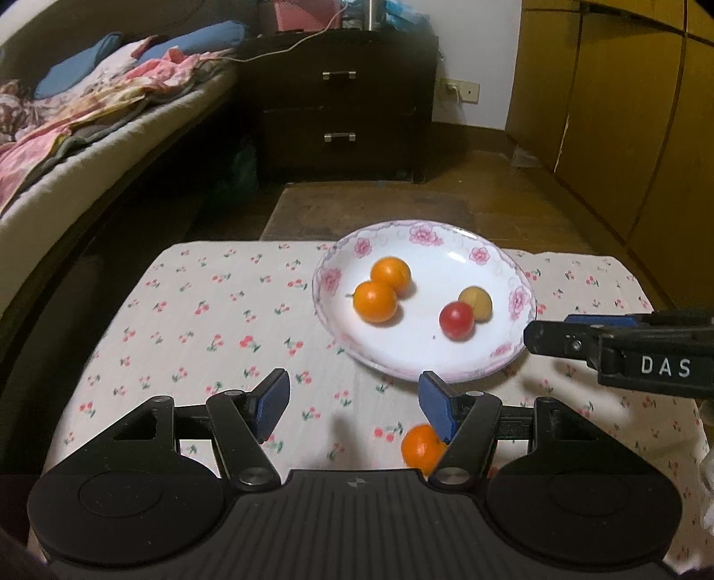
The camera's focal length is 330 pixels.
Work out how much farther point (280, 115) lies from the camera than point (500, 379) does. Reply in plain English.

Roughly 62.0 centimeters farther from the camera.

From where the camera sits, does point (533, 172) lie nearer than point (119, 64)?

No

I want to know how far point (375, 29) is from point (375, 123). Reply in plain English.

roughly 30.9 centimeters

